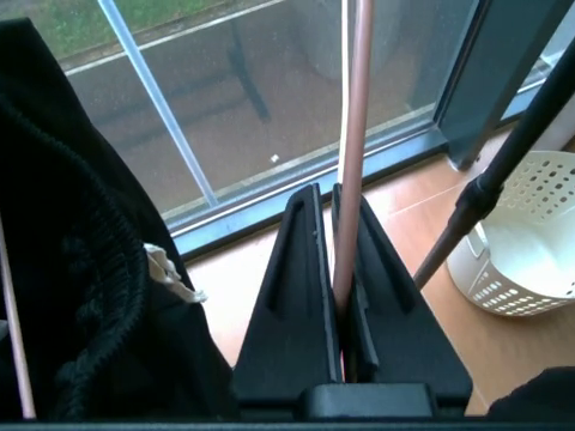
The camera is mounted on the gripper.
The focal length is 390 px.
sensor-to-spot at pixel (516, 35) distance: 87 cm.
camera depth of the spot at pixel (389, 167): 126 cm.
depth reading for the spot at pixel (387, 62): 102 cm.
